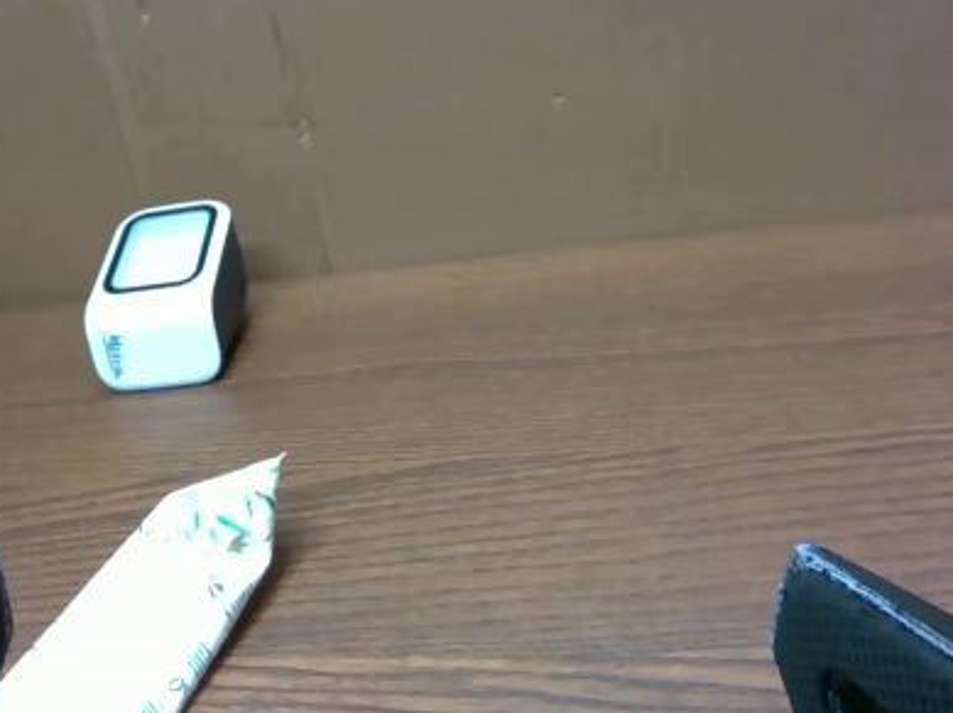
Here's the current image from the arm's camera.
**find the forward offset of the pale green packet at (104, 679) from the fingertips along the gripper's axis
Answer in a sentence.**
The approach depth from the fingertips to the pale green packet at (104, 679) is about 125 millimetres.

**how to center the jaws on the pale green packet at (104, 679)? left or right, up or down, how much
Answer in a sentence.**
Getting the TCP in line with the pale green packet at (104, 679) takes 101 millimetres to the left and 168 millimetres down.

